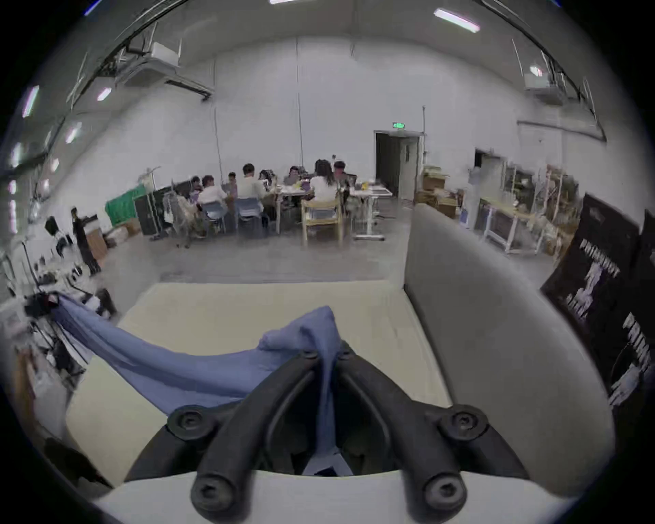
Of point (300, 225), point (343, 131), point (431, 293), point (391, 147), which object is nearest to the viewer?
point (431, 293)

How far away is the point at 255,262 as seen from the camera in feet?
8.40

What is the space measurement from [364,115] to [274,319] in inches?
227.60

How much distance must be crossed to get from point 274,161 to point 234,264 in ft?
12.59

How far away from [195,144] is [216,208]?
3.83 metres

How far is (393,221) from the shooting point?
4010 millimetres

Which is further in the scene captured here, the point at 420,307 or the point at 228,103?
the point at 228,103

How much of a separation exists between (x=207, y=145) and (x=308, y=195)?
466.9 centimetres

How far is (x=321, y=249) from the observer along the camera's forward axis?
112.09 inches

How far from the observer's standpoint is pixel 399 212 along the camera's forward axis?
4649 millimetres

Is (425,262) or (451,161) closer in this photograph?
(425,262)

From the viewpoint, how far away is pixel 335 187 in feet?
8.20

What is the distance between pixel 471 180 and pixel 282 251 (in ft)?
13.75

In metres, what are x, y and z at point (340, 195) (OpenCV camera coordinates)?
(0.185, -0.956, 2.686)

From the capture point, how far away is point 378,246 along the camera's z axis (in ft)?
9.48

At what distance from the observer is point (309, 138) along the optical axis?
470.8 centimetres

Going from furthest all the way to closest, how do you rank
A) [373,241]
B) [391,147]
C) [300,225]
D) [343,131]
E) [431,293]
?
[391,147] → [343,131] → [300,225] → [373,241] → [431,293]

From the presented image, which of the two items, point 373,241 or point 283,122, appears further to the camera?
point 283,122

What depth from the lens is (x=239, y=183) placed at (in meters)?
2.73

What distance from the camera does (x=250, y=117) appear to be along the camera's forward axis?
14.017 ft

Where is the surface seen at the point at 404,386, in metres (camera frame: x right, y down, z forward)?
(0.299, 0.480, 0.614)

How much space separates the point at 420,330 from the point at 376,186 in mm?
2872

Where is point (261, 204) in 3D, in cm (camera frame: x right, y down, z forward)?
(-102.5, -90.2, 282.9)
